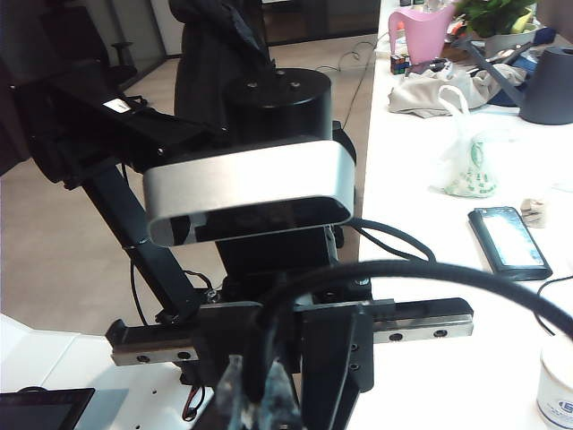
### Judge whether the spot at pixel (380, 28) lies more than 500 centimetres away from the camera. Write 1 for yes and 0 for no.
0

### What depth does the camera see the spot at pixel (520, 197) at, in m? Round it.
~0.83 metres

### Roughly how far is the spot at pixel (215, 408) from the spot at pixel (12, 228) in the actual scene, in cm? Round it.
~303 centimetres

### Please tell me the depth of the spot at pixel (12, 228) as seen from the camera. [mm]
~2565 millimetres

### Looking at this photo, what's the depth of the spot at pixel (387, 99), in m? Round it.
~1.38 metres

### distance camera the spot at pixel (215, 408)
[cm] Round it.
~8 centimetres

